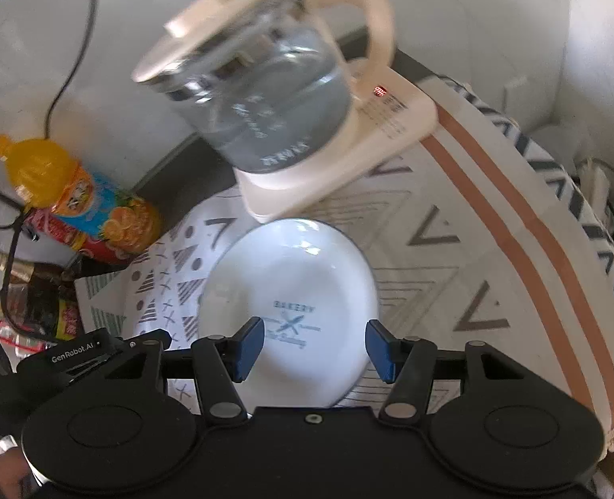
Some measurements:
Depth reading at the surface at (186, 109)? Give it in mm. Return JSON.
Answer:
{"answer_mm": 203}
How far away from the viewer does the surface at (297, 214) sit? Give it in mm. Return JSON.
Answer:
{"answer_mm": 292}
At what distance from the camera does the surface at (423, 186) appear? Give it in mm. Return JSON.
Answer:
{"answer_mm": 253}
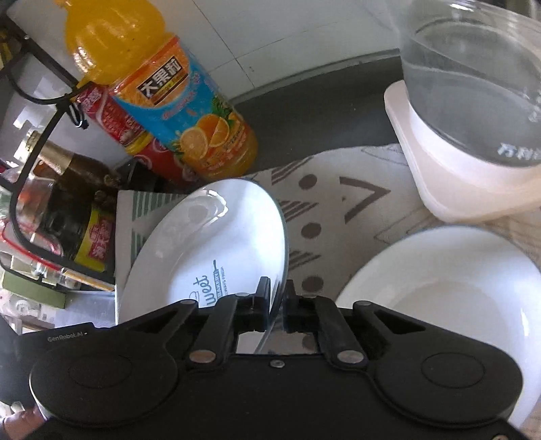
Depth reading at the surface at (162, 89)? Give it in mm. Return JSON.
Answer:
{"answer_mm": 167}
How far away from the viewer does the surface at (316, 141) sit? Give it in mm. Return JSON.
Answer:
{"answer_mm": 241}
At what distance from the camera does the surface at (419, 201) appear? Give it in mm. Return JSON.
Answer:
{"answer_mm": 176}
